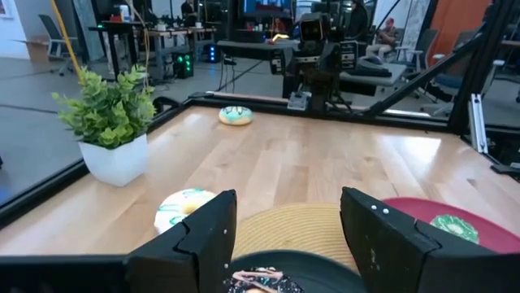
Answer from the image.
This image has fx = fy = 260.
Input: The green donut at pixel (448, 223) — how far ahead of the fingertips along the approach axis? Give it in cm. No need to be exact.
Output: 18 centimeters along the approach axis.
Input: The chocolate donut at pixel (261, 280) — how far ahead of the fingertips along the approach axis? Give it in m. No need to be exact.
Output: 0.08 meters or so.
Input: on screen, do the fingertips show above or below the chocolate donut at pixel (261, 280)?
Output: The fingertips appear above the chocolate donut at pixel (261, 280) in the image.
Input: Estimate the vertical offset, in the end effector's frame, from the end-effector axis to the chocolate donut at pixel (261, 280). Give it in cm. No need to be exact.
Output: The gripper should go 13 centimeters down.
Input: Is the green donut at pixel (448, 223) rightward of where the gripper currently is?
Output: yes
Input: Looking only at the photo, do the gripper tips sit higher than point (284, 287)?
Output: Yes.
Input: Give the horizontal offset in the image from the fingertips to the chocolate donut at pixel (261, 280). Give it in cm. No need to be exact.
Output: Close to 1 centimeter left.
